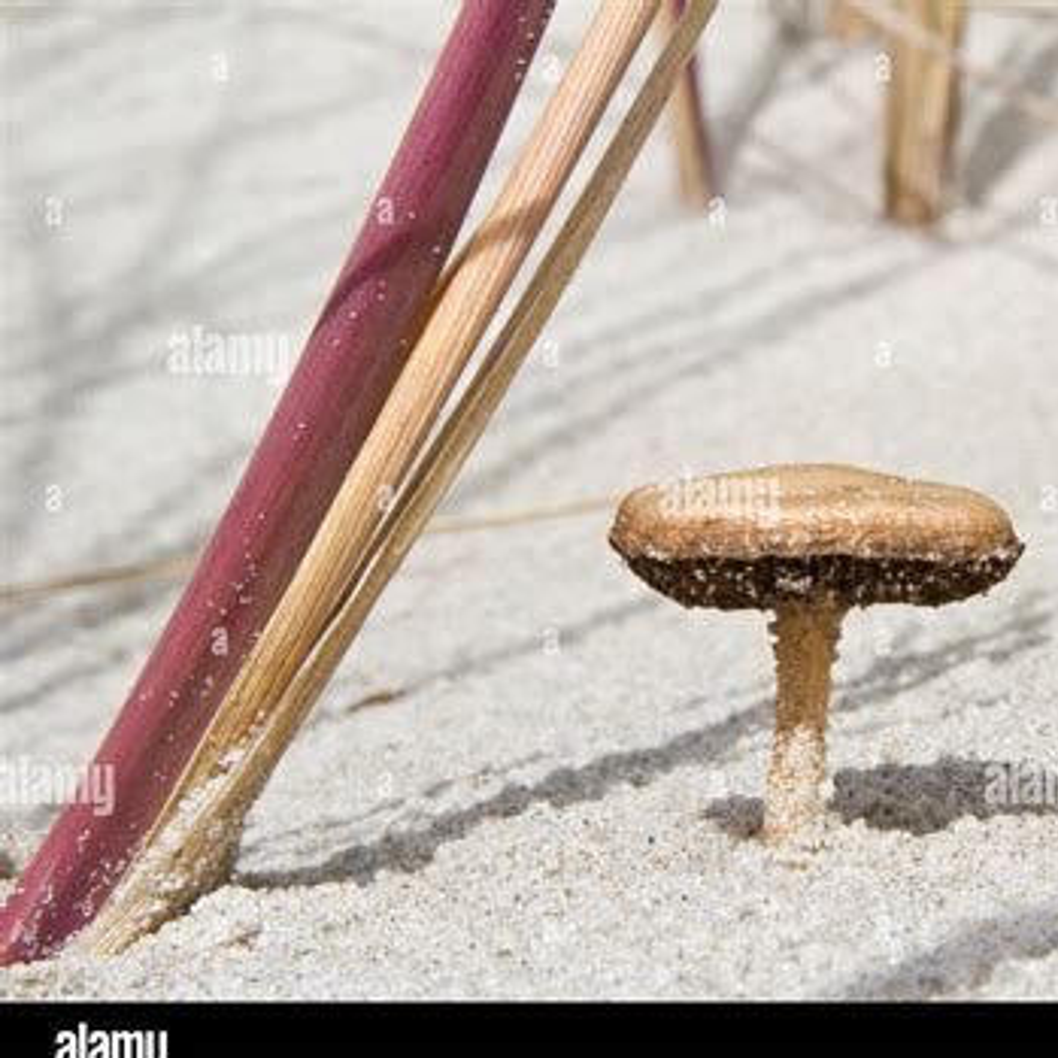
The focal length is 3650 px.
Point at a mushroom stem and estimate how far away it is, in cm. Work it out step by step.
Pixel: (801, 716)
Endpoints: (789, 838), (810, 604)
Apparent size = sqrt((810 - 789)^2 + (838 - 604)^2) = 235 px
Actual size ≈ 1.6 cm
Distance from the camera = focal length * actual size / apparent size = 3650 * 1.6 / 235 = 24.9 cm
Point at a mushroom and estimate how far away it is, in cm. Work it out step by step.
Pixel: (810, 577)
Endpoints: (650, 586), (1011, 532)
Apparent size = sqrt((1011 - 650)^2 + (586 - 532)^2) = 365 px
Actual size ≈ 2.4 cm
Distance from the camera = focal length * actual size / apparent size = 3650 * 2.4 / 365 = 24.0 cm
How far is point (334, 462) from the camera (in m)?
0.258
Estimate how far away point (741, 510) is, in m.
0.240
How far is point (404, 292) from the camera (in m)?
0.258
